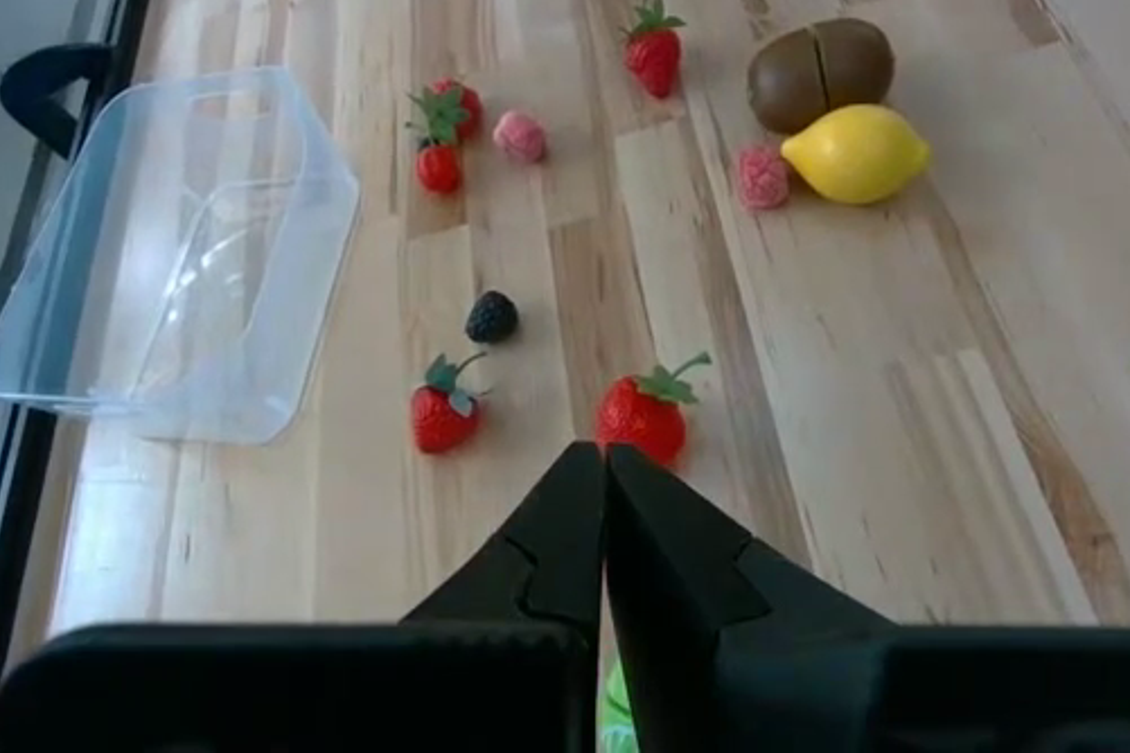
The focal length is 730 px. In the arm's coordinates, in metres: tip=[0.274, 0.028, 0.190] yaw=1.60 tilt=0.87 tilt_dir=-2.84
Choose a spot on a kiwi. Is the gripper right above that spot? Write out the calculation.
Kiwi: at (819, 73)
Where the gripper would land: (737, 634)
Offset right in the image ~ 0.068 m
Offset up in the image ~ 0.231 m
Image right, in the arm's axes = (cos(yaw), sin(yaw)) = (cos(1.60), sin(1.60)) = (-0.029, 1.000)
Image up, in the arm's axes = (-sin(yaw), cos(yaw)) = (-1.000, -0.029)
Move = offset right * image right + offset up * image up = 0.068 * (-0.029, 1.000) + 0.231 * (-1.000, -0.029) = (-0.233, 0.061) m
Goal = tip + move = (0.274, 0.028) + (-0.233, 0.061) = (0.041, 0.089) m
Length of the move = sqrt((-0.233)**2 + 0.061**2) = 0.241 m
Lined up (within 0.02 m)? 0.241 >= 0.02, so no
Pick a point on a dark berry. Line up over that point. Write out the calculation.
Dark berry: at (492, 321)
Where the gripper would land: (737, 634)
Offset right in the image ~ -0.096 m
Offset up in the image ~ 0.143 m
Image right, in the arm's axes = (cos(yaw), sin(yaw)) = (cos(1.60), sin(1.60)) = (-0.029, 1.000)
Image up, in the arm's axes = (-sin(yaw), cos(yaw)) = (-1.000, -0.029)
Move = offset right * image right + offset up * image up = -0.096 * (-0.029, 1.000) + 0.143 * (-1.000, -0.029) = (-0.140, -0.100) m
Goal = tip + move = (0.274, 0.028) + (-0.140, -0.100) = (0.134, -0.072) m
Length of the move = sqrt((-0.140)**2 + (-0.100)**2) = 0.172 m
Lined up before the move (within 0.02 m)? 0.172 >= 0.02, so no
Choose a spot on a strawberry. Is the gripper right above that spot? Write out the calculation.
Strawberry: at (655, 43)
Where the gripper would land: (737, 634)
Offset right in the image ~ -0.005 m
Offset up in the image ~ 0.287 m
Image right, in the arm's axes = (cos(yaw), sin(yaw)) = (cos(1.60), sin(1.60)) = (-0.029, 1.000)
Image up, in the arm's axes = (-sin(yaw), cos(yaw)) = (-1.000, -0.029)
Move = offset right * image right + offset up * image up = -0.005 * (-0.029, 1.000) + 0.287 * (-1.000, -0.029) = (-0.287, -0.013) m
Goal = tip + move = (0.274, 0.028) + (-0.287, -0.013) = (-0.013, 0.015) m
Length of the move = sqrt((-0.287)**2 + (-0.013)**2) = 0.287 m
Lined up (within 0.02 m)? 0.287 >= 0.02, so no
